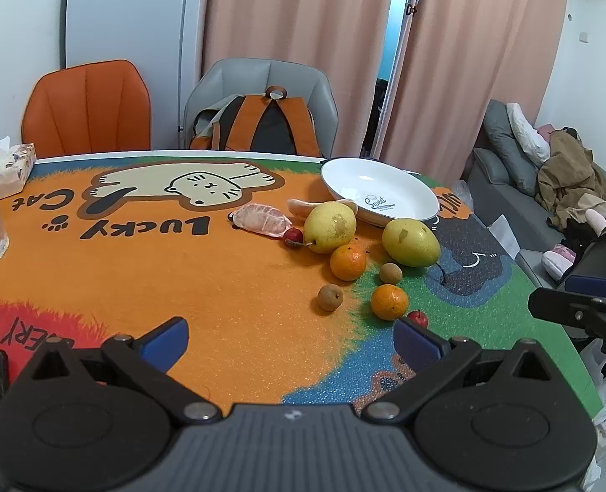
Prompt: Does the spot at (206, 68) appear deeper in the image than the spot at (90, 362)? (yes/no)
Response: Yes.

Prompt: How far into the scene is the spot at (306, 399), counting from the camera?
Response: About 24.2 centimeters.

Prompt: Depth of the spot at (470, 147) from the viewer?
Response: About 190.1 centimeters.

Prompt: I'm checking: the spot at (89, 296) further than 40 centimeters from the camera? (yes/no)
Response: No.

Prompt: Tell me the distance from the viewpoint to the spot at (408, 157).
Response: About 185.1 centimeters.

